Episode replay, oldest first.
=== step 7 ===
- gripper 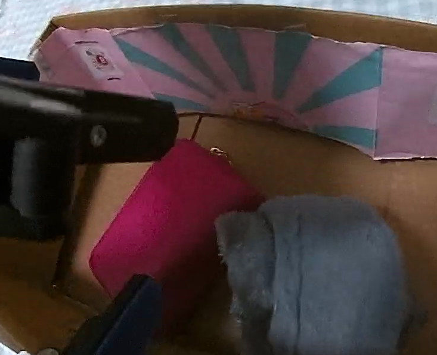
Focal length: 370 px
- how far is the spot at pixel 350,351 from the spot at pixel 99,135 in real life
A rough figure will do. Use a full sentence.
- The segment joining the spot at pixel 99,135 and the spot at pixel 350,351 has a length of 109 mm.
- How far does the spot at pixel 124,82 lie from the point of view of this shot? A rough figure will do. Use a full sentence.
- The camera is separated from the spot at pixel 124,82 by 232 mm.
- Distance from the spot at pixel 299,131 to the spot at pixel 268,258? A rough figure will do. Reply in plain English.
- Straight-line distance, the spot at pixel 268,258 to the spot at pixel 299,131: 97 mm.
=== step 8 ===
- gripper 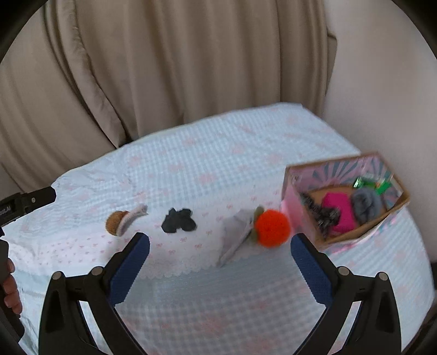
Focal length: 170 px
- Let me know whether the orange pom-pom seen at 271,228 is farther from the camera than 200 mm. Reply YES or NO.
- YES
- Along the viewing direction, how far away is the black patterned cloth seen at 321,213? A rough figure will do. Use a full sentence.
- The black patterned cloth seen at 321,213 sits 273 mm from the camera.
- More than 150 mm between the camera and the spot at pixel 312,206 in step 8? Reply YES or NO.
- YES
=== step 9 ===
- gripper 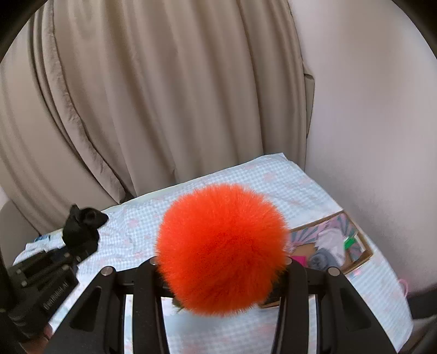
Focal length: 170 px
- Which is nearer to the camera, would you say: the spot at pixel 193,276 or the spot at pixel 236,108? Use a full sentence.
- Of the spot at pixel 193,276 and the spot at pixel 236,108, the camera is closer to the spot at pixel 193,276.
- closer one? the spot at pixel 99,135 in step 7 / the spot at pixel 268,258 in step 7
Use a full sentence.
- Looking at the spot at pixel 99,135 in step 7 and the spot at pixel 268,258 in step 7, what sits nearer the lens is the spot at pixel 99,135 in step 7.
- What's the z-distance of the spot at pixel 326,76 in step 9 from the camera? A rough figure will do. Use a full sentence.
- Measured from the camera, the spot at pixel 326,76 in step 9 is 474 mm away.
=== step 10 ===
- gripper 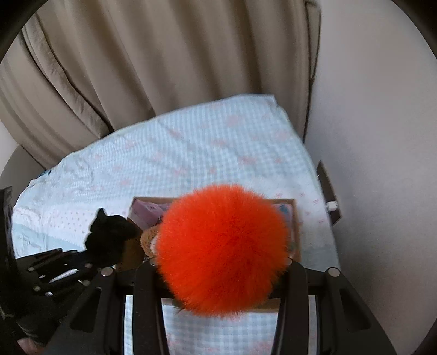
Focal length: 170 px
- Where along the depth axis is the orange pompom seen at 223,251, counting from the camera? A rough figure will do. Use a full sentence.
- The orange pompom seen at 223,251 has a depth from the camera of 68 mm.
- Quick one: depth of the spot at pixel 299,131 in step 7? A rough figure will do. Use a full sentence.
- Looking through the camera, the spot at pixel 299,131 in step 7 is about 209 mm away.
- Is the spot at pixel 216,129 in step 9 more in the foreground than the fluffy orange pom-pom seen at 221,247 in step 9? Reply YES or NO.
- NO
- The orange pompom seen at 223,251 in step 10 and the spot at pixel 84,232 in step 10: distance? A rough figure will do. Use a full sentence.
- The orange pompom seen at 223,251 in step 10 and the spot at pixel 84,232 in step 10 are 554 mm apart.
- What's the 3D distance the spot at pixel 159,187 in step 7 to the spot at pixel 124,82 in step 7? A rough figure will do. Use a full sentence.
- A straight line from the spot at pixel 159,187 in step 7 to the spot at pixel 124,82 in step 7 would be 86 mm long.
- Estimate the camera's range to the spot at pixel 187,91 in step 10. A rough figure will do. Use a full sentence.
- The spot at pixel 187,91 in step 10 has a depth from the camera of 623 mm.
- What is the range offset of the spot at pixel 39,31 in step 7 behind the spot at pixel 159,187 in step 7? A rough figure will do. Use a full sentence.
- The spot at pixel 39,31 in step 7 sits deeper in the scene than the spot at pixel 159,187 in step 7, by 191 mm.
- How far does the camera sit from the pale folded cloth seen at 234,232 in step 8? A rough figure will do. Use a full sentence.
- The depth at the pale folded cloth seen at 234,232 in step 8 is 319 mm.
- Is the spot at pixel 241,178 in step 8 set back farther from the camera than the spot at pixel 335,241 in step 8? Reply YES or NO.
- YES
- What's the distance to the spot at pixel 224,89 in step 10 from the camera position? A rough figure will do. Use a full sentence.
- The depth of the spot at pixel 224,89 in step 10 is 627 mm.
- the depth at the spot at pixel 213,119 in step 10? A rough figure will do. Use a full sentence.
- Measured from the camera, the spot at pixel 213,119 in step 10 is 500 mm away.
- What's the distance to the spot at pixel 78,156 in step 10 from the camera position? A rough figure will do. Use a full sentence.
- The spot at pixel 78,156 in step 10 has a depth from the camera of 673 mm.
